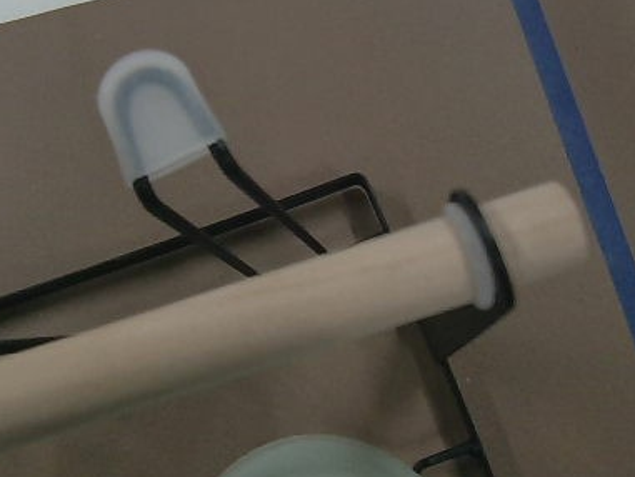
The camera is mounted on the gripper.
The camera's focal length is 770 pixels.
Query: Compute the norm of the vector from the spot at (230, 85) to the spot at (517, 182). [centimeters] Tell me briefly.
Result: Best guess: 12.4 cm.
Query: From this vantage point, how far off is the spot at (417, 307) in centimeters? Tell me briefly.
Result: 11.5 cm or so.
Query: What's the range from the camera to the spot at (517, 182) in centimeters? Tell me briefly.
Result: About 30.6 cm from the camera.
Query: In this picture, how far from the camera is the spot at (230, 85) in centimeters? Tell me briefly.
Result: Looks like 32.3 cm.
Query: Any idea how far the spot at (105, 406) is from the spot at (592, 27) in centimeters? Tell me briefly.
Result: Straight line: 27.3 cm.
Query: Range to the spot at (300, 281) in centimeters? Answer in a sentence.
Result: It's roughly 11.5 cm from the lens.
